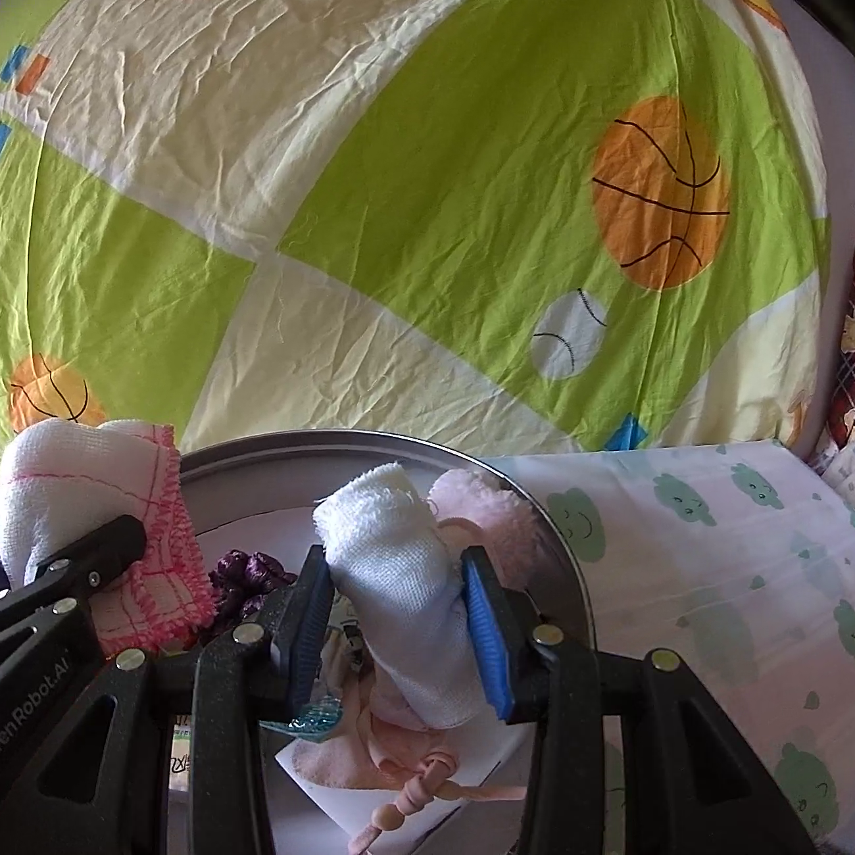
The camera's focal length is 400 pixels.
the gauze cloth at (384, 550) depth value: 0.107 metres
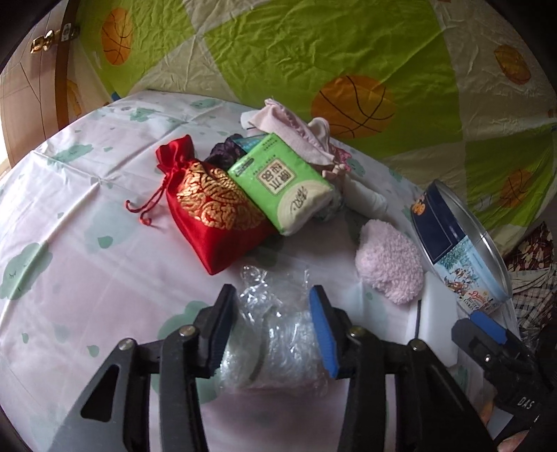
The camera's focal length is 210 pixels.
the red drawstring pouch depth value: 0.127 metres
